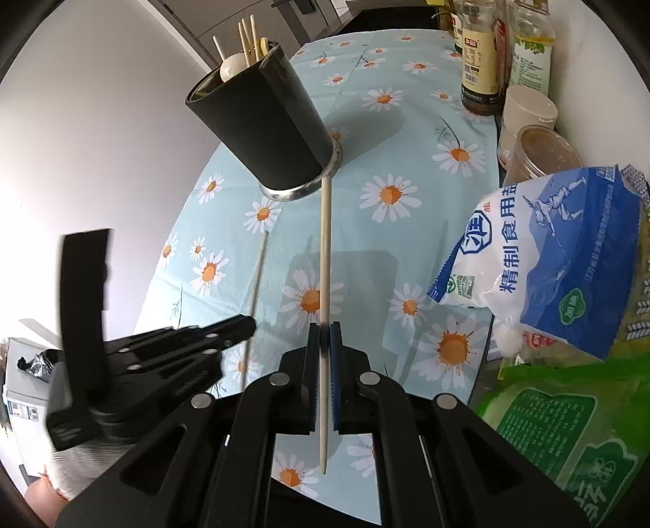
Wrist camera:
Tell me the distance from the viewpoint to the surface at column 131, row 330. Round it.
1.18 metres
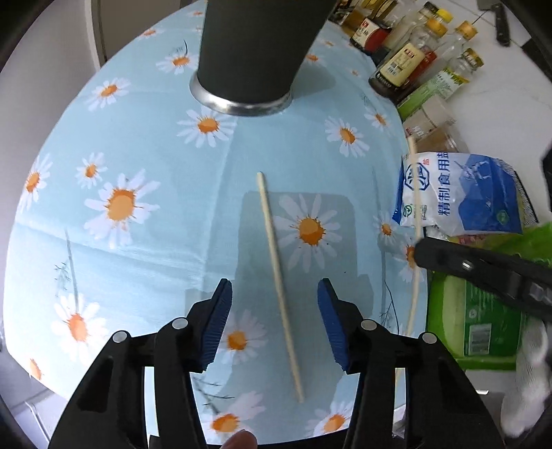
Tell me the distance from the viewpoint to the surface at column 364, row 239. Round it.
0.19 metres
